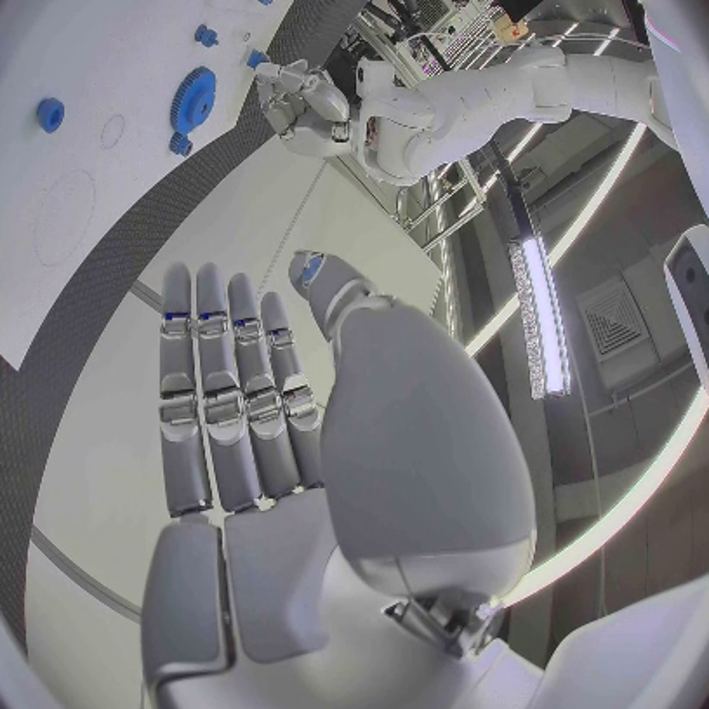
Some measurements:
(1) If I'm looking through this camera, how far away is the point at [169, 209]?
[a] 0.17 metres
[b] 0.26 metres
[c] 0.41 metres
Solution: b
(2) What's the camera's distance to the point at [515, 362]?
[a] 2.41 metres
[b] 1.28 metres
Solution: a
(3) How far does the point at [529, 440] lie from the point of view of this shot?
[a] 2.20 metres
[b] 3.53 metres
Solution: a
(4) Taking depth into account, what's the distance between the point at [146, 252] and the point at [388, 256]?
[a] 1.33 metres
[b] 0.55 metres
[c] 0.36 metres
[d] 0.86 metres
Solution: a
